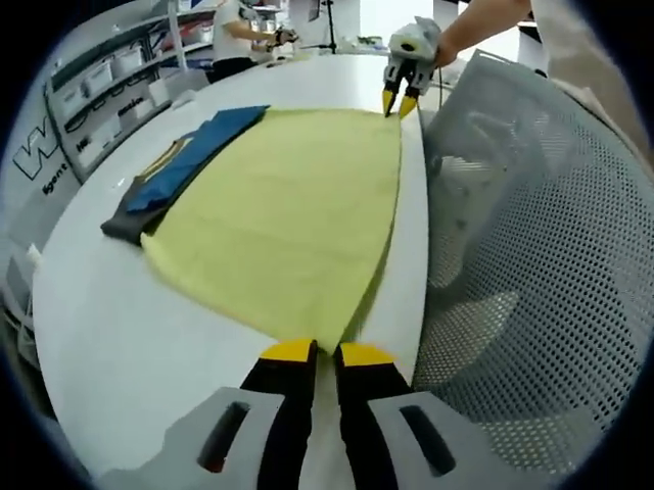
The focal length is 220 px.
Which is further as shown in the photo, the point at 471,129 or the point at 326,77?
the point at 326,77

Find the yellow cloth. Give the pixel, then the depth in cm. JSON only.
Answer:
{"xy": [286, 204], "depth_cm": 19.5}

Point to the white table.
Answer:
(123, 316)

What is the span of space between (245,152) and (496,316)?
313mm

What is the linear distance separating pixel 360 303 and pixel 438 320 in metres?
0.055

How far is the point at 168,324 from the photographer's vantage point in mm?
128

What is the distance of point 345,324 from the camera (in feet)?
0.430

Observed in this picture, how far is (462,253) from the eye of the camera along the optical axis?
0.139 m

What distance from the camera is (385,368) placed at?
79 millimetres

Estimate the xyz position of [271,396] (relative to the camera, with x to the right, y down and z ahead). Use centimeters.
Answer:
(-2.0, 5.0, 5.7)

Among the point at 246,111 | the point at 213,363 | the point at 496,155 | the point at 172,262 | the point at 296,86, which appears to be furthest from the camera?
the point at 296,86

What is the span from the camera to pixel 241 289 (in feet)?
0.476

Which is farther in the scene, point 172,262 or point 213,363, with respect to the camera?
point 172,262

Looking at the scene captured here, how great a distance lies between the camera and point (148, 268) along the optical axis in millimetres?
157

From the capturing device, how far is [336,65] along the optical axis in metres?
0.756

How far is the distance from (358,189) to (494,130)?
15.6 centimetres

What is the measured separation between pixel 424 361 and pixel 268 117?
40.8cm

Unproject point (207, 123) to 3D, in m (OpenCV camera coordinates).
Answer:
(-0.264, -0.260, 0.356)

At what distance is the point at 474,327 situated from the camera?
0.099m

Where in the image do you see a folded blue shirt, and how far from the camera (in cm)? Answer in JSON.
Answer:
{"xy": [189, 164], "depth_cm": 25.4}
